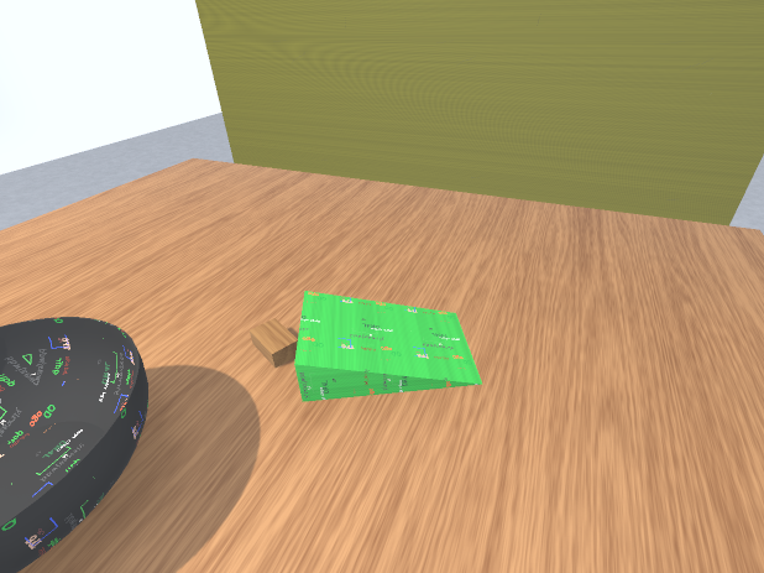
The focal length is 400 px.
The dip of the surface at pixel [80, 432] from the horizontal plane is 0°.
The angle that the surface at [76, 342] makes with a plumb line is 13°.
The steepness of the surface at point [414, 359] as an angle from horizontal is 16°.
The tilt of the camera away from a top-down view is 55°.
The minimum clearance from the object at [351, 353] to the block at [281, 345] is 0.006 m.
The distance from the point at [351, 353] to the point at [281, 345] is 0.068 m.
